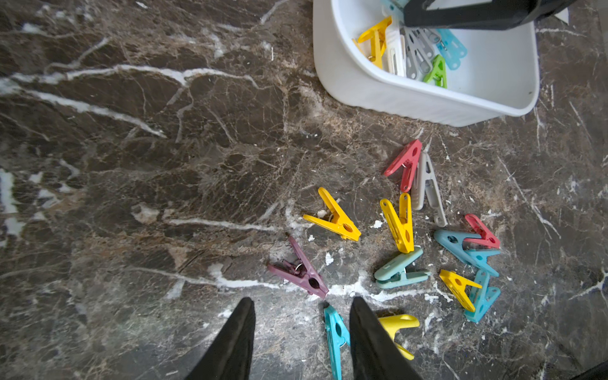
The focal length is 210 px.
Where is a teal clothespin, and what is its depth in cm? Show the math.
Position in the image: (484, 296)
Endpoints: (475, 322), (489, 281)
Apparent size = sqrt((489 - 475)^2 + (322 - 281)^2) = 43 px
Actual size ≈ 4.7 cm
Depth = focal length * actual size / apparent size = 210 * 4.7 / 43 = 23.0 cm
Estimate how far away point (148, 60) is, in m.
0.162
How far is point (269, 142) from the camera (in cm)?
18.7
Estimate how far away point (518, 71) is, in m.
0.234
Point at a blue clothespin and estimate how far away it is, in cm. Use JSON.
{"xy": [391, 276], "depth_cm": 20.0}
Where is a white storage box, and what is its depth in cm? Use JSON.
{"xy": [492, 85], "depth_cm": 25.5}
